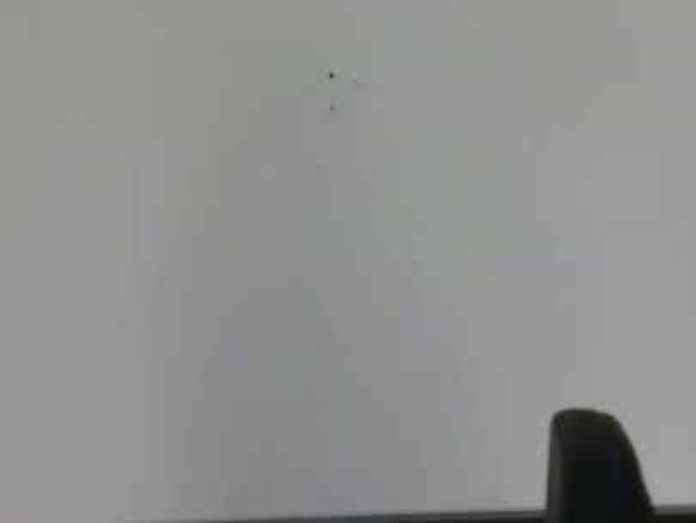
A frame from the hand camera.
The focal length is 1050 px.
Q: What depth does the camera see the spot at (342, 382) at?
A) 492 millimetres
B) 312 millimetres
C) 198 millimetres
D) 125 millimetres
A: A) 492 millimetres
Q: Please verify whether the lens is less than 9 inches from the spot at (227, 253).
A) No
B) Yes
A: A) No
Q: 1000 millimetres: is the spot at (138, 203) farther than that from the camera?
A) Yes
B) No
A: B) No
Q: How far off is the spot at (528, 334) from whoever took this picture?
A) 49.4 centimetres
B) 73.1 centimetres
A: A) 49.4 centimetres
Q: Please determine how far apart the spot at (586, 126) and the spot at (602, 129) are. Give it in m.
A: 0.008 metres
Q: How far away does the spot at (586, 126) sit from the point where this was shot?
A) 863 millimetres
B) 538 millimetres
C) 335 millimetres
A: B) 538 millimetres
